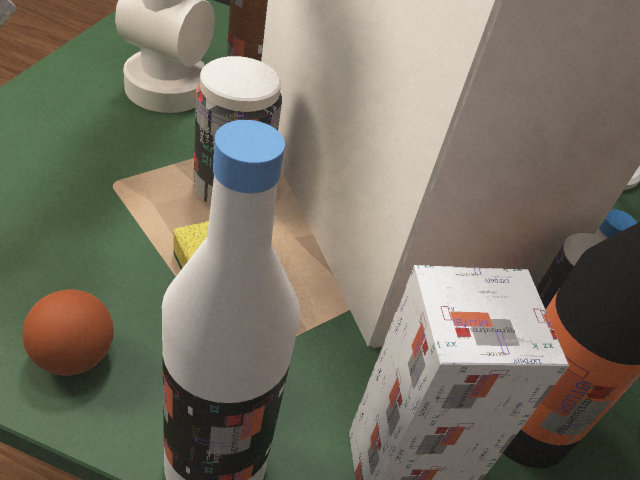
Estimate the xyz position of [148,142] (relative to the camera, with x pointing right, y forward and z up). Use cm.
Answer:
(-19.6, 73.8, 11.2)

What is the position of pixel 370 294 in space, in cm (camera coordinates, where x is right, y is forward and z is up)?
(4.4, 56.4, -4.8)

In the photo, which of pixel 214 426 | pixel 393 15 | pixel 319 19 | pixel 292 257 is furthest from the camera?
pixel 292 257

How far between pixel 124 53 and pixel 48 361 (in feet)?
1.685

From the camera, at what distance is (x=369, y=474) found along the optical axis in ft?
1.497

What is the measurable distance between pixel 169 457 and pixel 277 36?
1.472 ft

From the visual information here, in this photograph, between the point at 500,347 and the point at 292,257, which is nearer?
the point at 500,347

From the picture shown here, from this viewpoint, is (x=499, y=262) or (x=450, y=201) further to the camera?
(x=499, y=262)

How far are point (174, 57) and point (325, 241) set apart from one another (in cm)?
28.0

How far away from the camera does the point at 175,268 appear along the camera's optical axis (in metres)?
0.613

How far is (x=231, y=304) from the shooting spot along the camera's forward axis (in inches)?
12.49

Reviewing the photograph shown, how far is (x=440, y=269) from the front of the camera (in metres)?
0.382

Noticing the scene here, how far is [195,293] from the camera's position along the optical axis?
0.322m

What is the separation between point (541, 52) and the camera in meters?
0.394

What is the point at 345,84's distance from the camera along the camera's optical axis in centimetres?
55.0

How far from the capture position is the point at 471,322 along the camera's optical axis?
14.04 inches

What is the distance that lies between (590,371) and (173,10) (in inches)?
21.76
